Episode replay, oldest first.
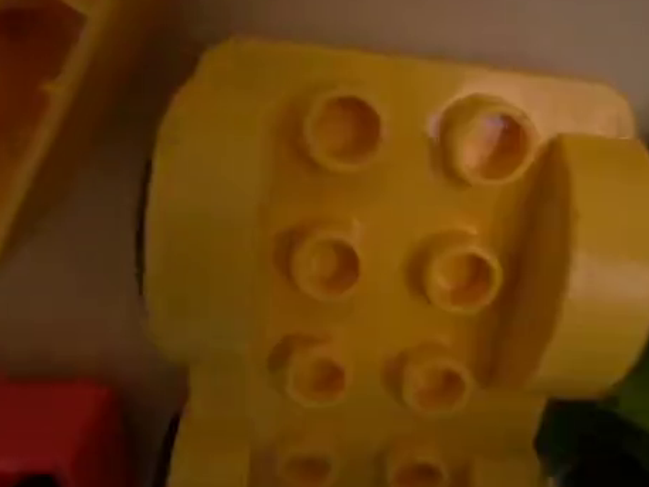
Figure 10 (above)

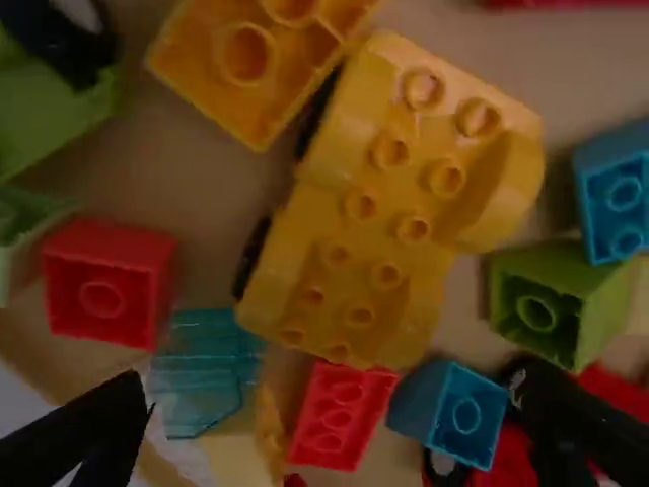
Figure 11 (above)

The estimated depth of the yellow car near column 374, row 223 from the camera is 11 centimetres.
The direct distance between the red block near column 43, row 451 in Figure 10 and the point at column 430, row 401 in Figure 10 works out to 6 centimetres.
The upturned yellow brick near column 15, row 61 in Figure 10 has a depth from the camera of 6 centimetres.
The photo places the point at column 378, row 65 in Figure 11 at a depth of 9 centimetres.
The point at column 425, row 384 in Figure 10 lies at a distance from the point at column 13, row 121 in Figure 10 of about 6 centimetres.
